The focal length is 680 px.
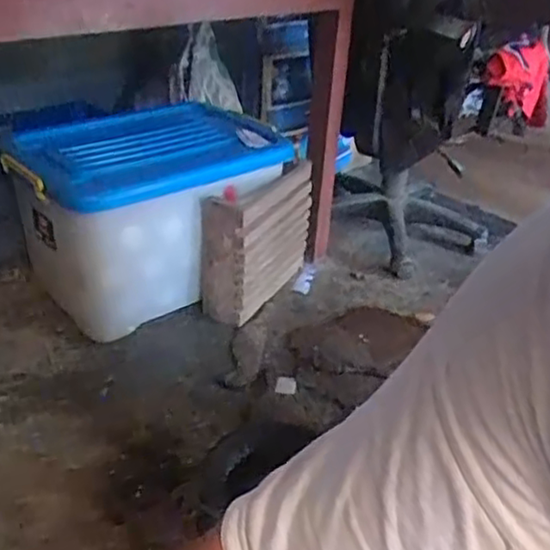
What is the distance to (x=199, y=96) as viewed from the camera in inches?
64.62

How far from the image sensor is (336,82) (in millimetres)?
1463

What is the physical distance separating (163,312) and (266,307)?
9.05 inches

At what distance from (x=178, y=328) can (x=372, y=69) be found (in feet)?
2.28

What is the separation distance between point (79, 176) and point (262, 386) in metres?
0.55

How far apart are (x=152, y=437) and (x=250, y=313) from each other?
1.233ft

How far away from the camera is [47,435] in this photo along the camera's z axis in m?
1.19

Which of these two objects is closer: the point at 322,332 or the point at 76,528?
the point at 76,528

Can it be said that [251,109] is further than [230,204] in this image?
Yes

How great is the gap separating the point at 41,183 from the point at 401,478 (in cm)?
113.2

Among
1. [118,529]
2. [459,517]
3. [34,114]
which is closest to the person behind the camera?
[459,517]

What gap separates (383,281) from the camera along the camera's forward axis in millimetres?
1688

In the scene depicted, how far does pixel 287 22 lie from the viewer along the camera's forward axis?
65.59 inches

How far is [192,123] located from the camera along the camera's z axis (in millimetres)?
1521

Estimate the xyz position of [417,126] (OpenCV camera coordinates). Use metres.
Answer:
(0.332, -0.344, 1.567)

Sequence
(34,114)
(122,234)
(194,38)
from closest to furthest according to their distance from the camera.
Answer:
(122,234)
(194,38)
(34,114)

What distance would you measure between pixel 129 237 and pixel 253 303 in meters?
0.32

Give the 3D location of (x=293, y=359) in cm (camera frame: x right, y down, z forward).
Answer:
(3.9, 17.3, 139.3)

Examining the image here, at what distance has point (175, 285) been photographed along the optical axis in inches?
56.46

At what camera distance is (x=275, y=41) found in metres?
1.68

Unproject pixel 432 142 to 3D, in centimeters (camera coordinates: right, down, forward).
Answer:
(37.7, -31.8, 161.8)

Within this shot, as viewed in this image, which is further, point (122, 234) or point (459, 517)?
point (122, 234)

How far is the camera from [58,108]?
1.89m
